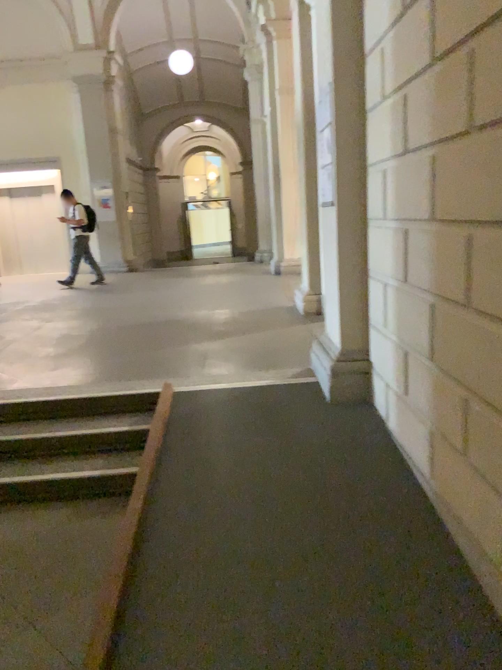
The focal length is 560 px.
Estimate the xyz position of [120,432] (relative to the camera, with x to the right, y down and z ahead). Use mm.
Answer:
(-831, 668, 3576)

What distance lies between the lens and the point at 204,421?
3.28 m

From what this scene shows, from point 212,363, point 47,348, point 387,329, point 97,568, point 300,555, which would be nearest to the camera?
point 300,555

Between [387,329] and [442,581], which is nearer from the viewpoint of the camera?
[442,581]

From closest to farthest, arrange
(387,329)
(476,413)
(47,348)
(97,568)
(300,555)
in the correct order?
(476,413) → (300,555) → (97,568) → (387,329) → (47,348)

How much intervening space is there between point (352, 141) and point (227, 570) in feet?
7.73

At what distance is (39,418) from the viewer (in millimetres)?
3660

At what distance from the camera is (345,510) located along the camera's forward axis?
2.37 meters

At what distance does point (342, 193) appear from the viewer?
325 centimetres

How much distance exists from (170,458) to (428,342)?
144 centimetres

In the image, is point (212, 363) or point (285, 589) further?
point (212, 363)

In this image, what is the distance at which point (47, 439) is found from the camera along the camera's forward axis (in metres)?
3.53

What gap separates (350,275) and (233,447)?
4.05 ft

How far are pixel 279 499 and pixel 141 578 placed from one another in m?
0.70

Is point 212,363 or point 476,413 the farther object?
point 212,363

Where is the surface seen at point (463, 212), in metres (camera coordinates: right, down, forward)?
(0.70, -0.38, 1.84)

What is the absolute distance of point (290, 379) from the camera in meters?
3.83

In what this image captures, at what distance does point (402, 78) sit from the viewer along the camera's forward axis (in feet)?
7.73

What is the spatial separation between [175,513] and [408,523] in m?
0.98

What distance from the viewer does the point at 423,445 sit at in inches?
95.8

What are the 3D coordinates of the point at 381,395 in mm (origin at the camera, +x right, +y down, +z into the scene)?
(739, 378, 3125)

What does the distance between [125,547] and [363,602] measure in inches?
35.9

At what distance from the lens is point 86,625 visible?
218 cm
